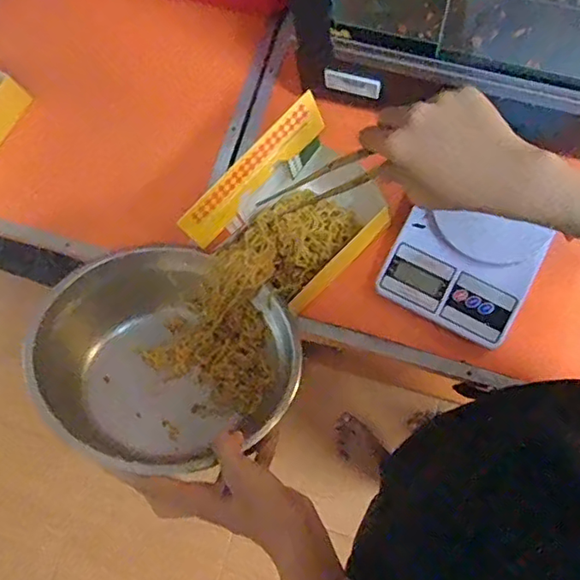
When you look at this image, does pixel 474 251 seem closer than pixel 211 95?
Yes

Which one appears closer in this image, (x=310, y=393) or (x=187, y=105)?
(x=187, y=105)

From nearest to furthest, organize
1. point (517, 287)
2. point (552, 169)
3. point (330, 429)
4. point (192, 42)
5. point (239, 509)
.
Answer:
point (552, 169), point (239, 509), point (517, 287), point (192, 42), point (330, 429)

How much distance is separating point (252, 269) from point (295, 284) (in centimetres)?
6.5

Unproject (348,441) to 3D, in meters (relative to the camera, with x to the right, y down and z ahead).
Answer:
(0.141, 0.364, 1.354)

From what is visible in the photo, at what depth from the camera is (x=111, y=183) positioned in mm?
785

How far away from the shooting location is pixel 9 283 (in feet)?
5.927

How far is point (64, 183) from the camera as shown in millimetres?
763

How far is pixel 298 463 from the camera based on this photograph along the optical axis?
1.321 metres

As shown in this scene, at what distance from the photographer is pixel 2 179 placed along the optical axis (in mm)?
728

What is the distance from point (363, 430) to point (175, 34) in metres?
0.960

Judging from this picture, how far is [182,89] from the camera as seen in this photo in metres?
0.777

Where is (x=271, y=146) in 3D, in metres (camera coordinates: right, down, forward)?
(-0.017, -0.134, 0.538)

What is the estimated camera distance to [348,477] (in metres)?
1.330

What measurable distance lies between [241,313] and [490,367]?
0.279 meters

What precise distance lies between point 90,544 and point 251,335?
115.4cm

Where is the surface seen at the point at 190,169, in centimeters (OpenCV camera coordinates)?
(-13.9, -16.8, 81.3)

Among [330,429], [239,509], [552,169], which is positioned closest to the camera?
[552,169]

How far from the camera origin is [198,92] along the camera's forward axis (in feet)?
2.564

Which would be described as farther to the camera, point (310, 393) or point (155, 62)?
point (310, 393)

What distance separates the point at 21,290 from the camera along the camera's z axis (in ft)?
5.927

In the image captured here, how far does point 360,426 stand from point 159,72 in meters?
0.930

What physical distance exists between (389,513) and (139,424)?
25.3cm
